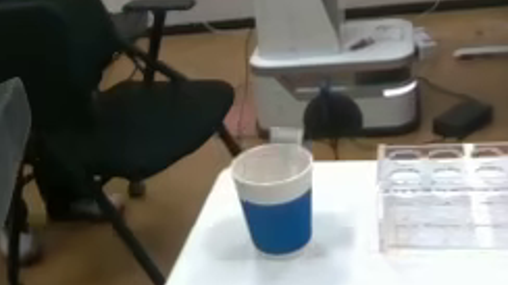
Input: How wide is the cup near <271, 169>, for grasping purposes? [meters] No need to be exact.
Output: 0.07 meters
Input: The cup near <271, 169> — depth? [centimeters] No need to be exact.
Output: 66 centimeters
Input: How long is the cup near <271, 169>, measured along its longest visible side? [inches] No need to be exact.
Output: 4 inches
